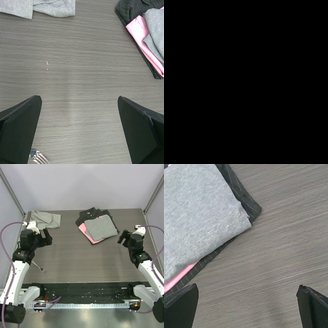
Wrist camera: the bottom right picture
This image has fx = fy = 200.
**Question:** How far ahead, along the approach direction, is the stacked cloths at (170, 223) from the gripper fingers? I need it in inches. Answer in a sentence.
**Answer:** The fingertips would draw even with the stacked cloths at (170, 223) after a forward move of 7.7 in.

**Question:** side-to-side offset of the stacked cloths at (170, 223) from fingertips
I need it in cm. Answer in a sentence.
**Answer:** For the fingers to line up with the stacked cloths at (170, 223), the hand should shift 13.9 cm left.

